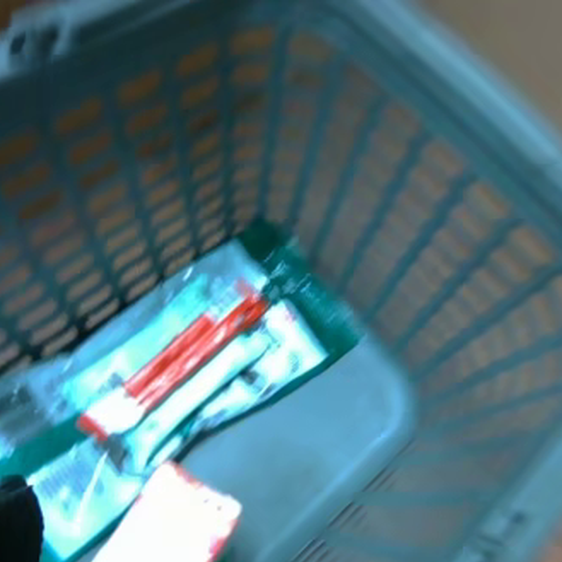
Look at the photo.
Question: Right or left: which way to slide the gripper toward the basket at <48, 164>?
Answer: Pretty sure it's left.

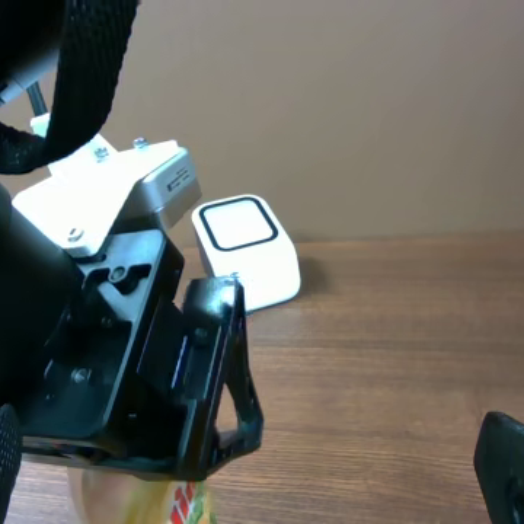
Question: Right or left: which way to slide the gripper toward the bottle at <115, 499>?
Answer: Pretty sure it's left.

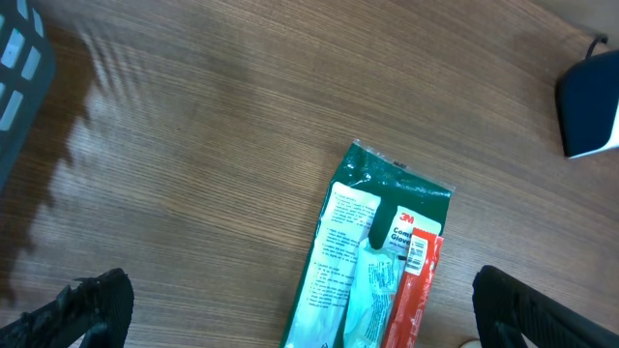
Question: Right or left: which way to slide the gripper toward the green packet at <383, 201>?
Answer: Pretty sure it's right.

